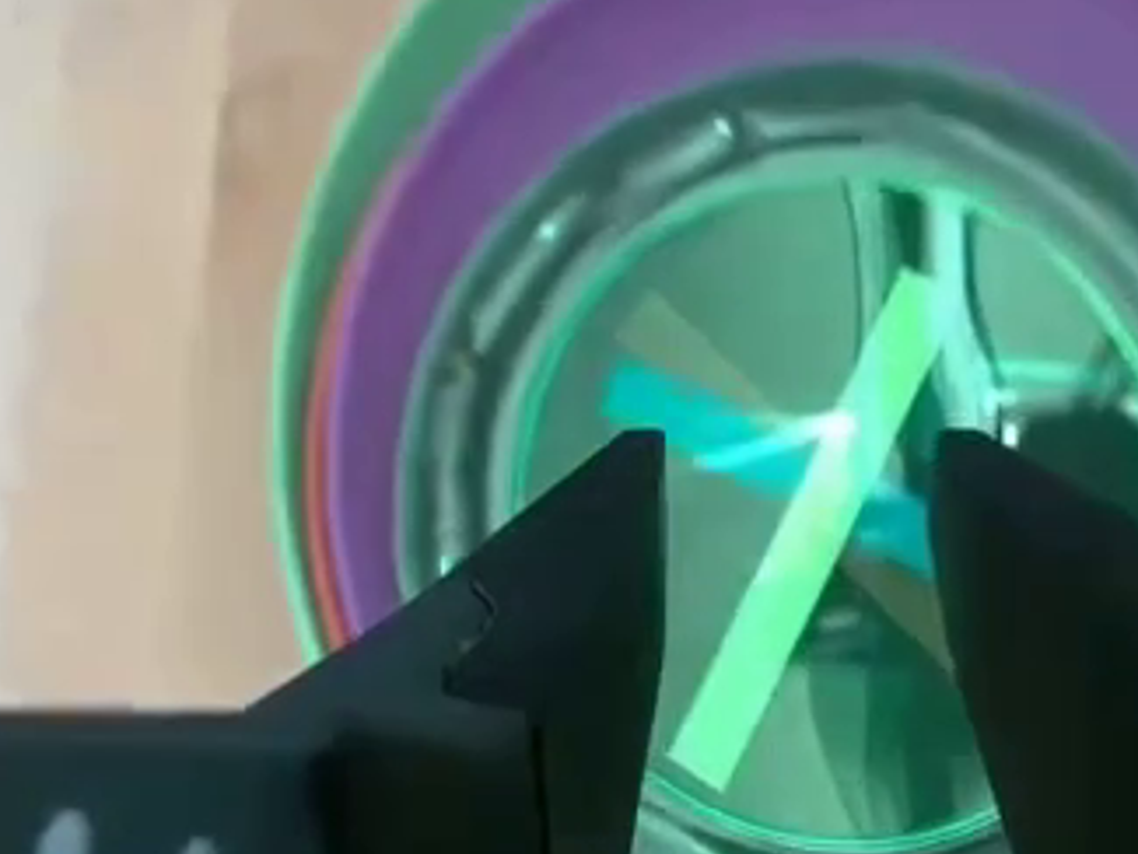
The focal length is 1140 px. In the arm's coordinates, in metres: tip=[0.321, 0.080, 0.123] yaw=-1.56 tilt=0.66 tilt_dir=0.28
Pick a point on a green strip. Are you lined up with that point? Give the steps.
Green strip: at (891, 365)
Where the gripper would land if lowered vertically: (877, 562)
Gap right in the picture ≈ 0.004 m
Gap up in the picture ≈ 0.036 m
Picture right, in the arm's axes = (cos(yaw), sin(yaw)) = (cos(-1.56), sin(-1.56)) = (0.011, -1.000)
Picture up, in the arm's axes = (-sin(yaw), cos(yaw)) = (1.000, 0.011)
Move = gap right × picture right + gap up × picture up = 0.004 × (0.011, -1.000) + 0.036 × (1.000, 0.011) = (0.036, -0.004) m
Target = tip + move = (0.321, 0.080) + (0.036, -0.004) = (0.357, 0.076) m
Length of the move = √(0.036² + (-0.004)²) = 0.036 m
Lined up (within 0.02 m)? 0.036 ≥ 0.02, so no
